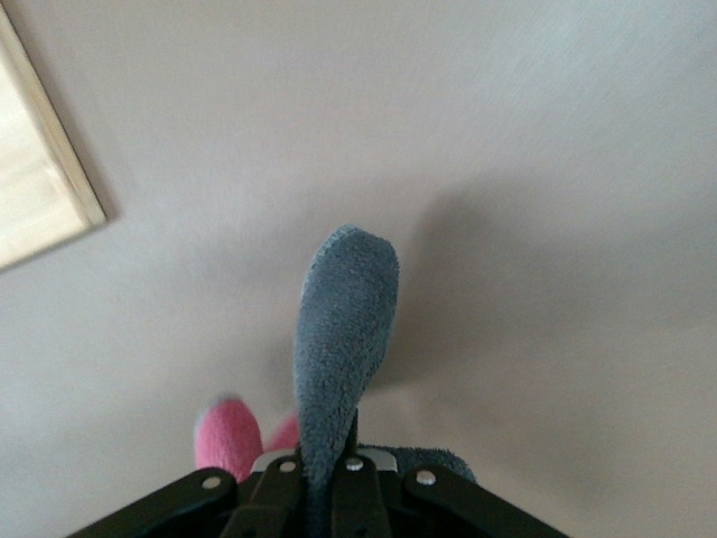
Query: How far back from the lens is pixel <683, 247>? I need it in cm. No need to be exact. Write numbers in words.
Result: Twenty centimetres.
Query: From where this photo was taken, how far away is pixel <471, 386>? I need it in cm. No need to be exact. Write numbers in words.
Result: Twenty-four centimetres.
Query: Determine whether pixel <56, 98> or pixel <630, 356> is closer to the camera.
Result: Pixel <630, 356>.
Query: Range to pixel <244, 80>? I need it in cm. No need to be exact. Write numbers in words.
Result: Twenty-two centimetres.
